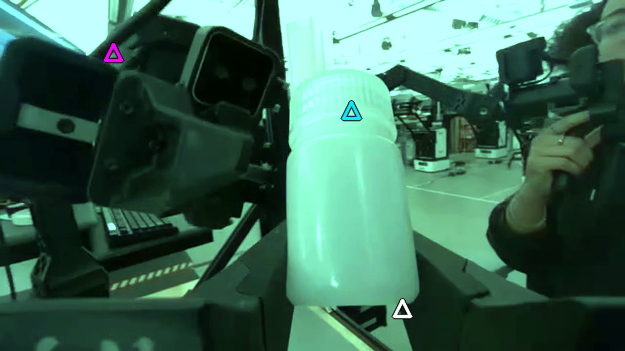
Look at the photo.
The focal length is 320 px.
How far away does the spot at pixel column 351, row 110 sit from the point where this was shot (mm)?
about 86 mm
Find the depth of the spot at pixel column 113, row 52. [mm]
about 215 mm
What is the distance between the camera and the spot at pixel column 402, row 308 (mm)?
about 89 mm
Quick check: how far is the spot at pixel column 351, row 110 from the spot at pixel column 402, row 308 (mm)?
about 57 mm
